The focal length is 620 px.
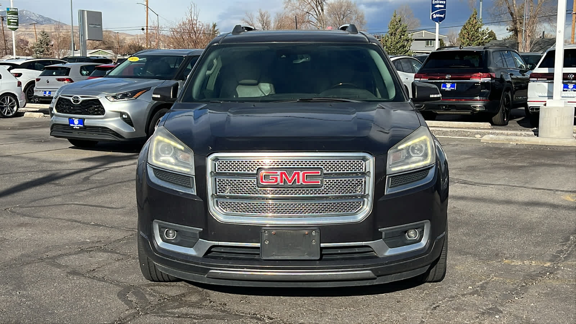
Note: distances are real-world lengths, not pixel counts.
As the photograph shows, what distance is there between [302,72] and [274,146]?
65.9 inches

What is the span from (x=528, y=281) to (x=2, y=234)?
439cm

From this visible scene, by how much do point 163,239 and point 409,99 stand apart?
2.34m

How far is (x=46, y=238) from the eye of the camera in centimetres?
546

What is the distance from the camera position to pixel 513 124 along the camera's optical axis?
48.3ft

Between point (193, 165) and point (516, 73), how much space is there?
41.3ft

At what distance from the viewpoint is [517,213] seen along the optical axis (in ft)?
20.9

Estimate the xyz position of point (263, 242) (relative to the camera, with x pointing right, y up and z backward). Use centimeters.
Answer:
(-14, -45, -349)

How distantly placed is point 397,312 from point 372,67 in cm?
215

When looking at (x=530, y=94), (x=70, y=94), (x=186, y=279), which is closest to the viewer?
(x=186, y=279)

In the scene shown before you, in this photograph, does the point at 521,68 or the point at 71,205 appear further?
the point at 521,68

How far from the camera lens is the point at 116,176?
27.7 feet

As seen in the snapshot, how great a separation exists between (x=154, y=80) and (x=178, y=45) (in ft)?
128

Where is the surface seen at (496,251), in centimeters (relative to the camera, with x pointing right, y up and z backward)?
(170, -73, -508)

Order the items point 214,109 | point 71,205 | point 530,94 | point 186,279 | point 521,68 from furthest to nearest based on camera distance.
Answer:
point 521,68
point 530,94
point 71,205
point 214,109
point 186,279

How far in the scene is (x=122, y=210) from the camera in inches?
254

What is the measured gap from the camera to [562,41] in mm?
11500

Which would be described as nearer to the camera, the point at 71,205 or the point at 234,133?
the point at 234,133

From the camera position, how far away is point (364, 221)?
352 centimetres

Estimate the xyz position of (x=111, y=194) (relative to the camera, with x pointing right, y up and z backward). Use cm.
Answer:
(-206, -38, -728)

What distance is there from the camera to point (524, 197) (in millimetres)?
7141

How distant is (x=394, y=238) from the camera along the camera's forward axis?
3594 mm

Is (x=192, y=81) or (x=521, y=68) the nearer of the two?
(x=192, y=81)
